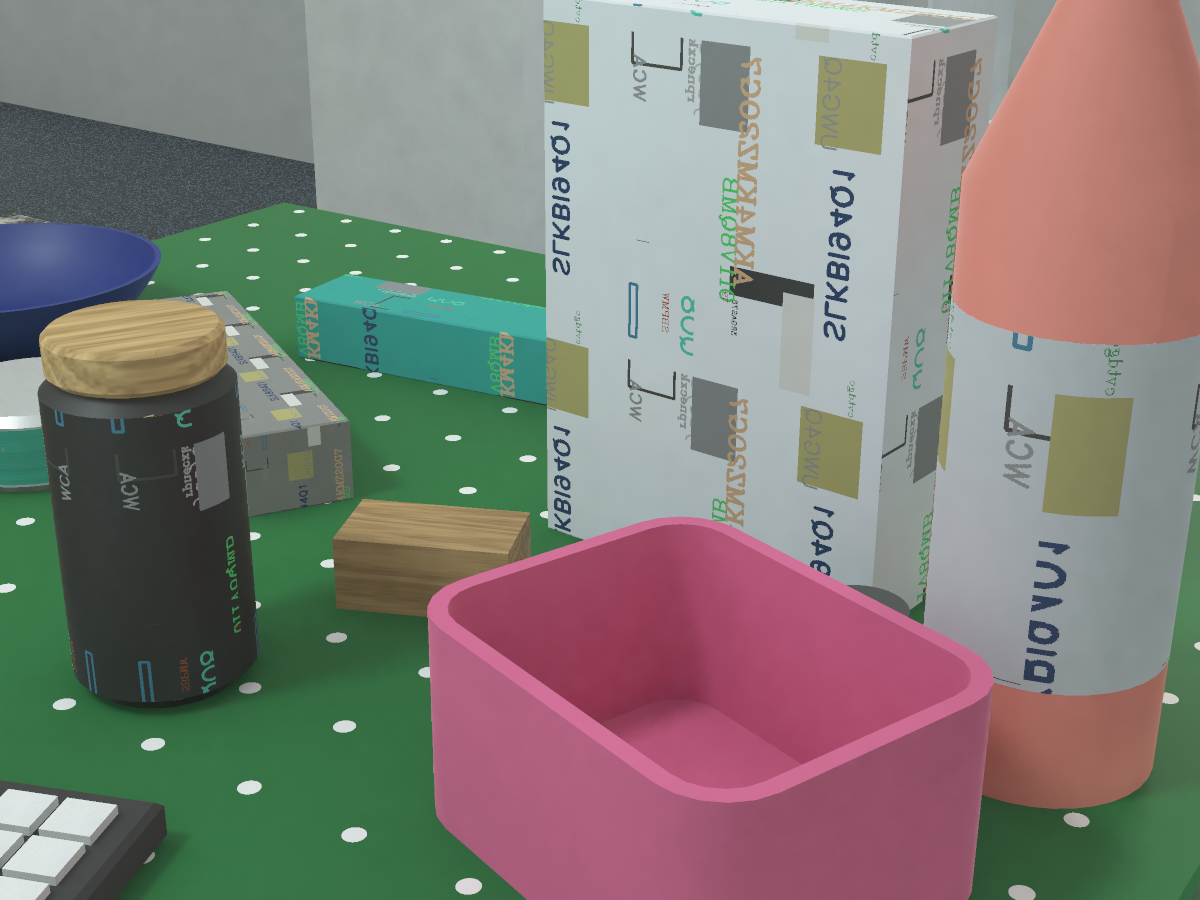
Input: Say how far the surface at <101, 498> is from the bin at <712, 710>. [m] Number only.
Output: 0.210
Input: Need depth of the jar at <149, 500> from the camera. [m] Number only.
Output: 0.543
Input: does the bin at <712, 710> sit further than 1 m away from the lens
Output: nope
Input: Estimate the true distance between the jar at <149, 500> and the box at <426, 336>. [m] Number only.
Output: 0.331
